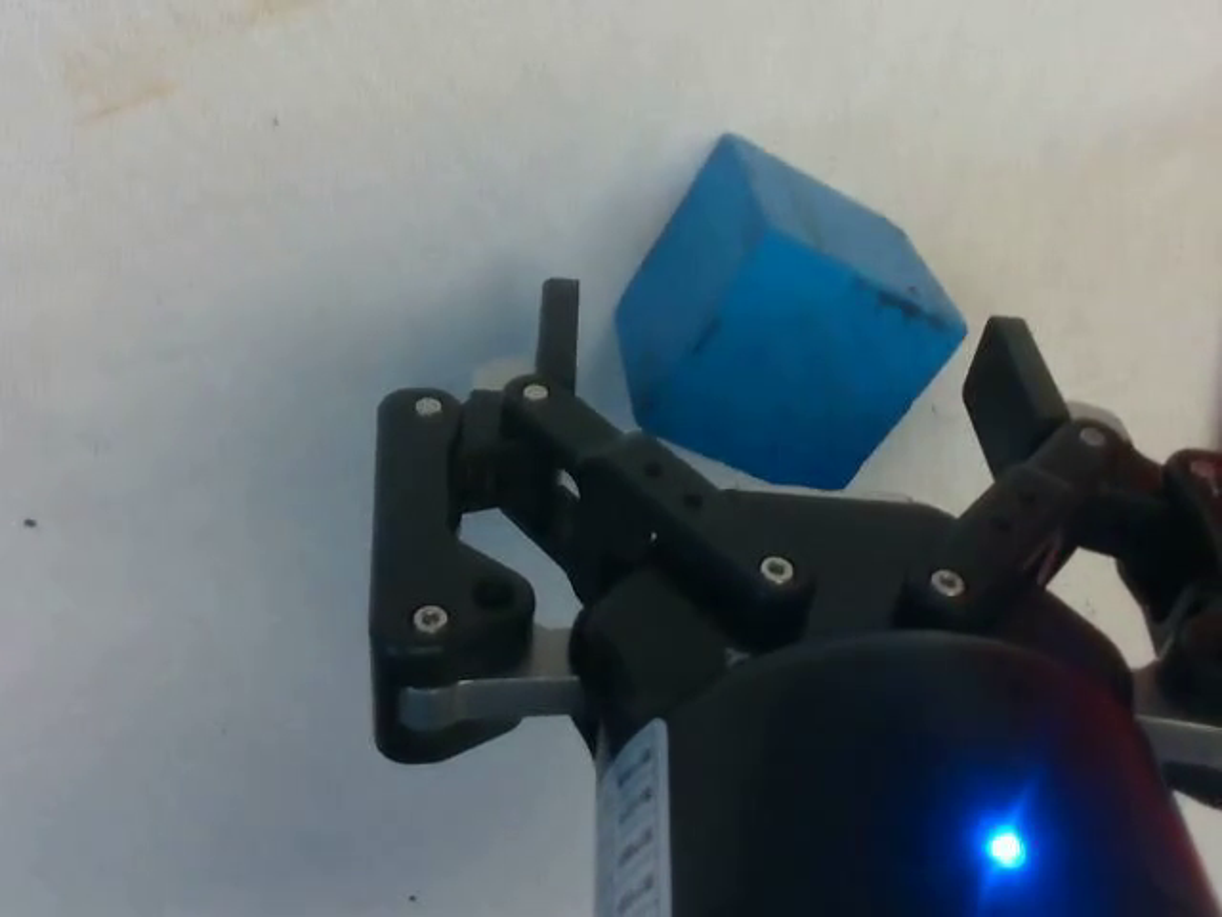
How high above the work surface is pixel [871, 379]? approx. 56 millimetres
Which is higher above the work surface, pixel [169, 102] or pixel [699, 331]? pixel [699, 331]
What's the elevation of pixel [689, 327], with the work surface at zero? approx. 50 millimetres
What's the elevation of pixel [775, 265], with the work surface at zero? approx. 57 millimetres
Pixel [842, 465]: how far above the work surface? approx. 56 millimetres
